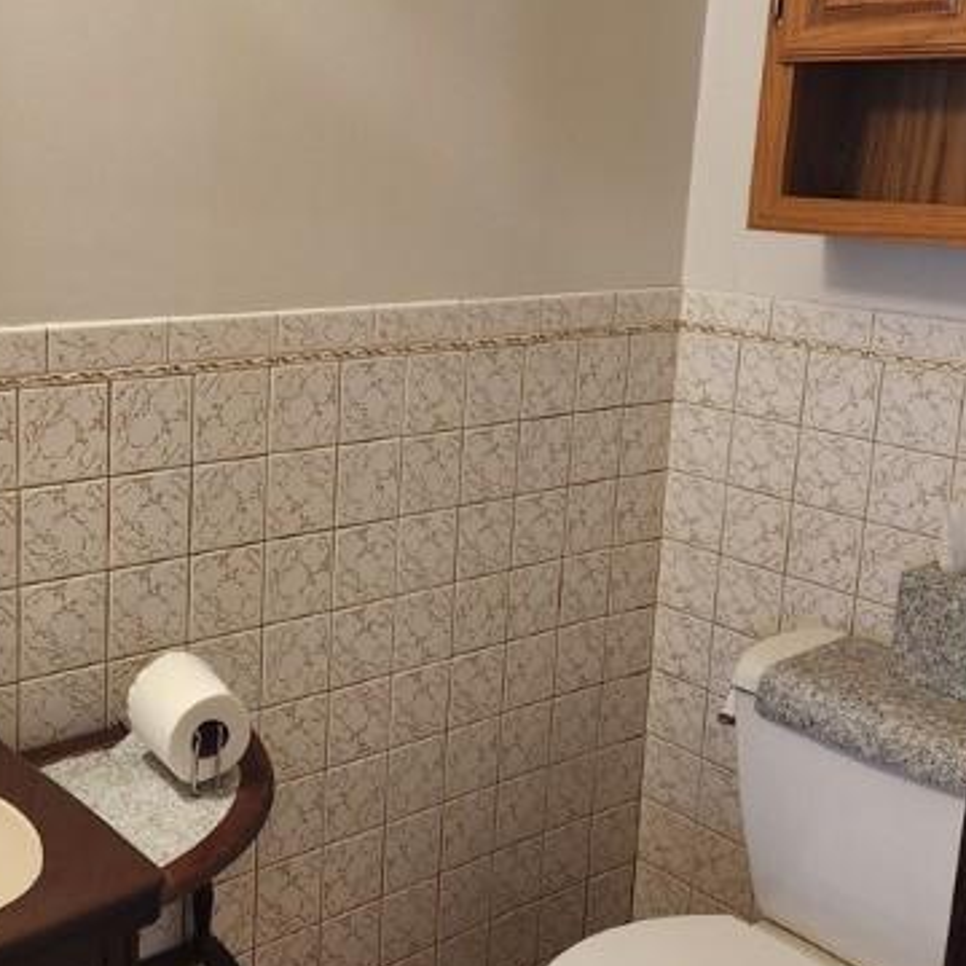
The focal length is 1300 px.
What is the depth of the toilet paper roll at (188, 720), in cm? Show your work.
Endpoints: (139, 671), (237, 769)
True size ~ 14.5 cm
Apparent size = sqrt((237 - 139)**2 + (769 - 671)**2) = 139 px
Distance from the camera = focal length * true size / apparent size = 1300 * 14.5 / 139 = 135.6 cm
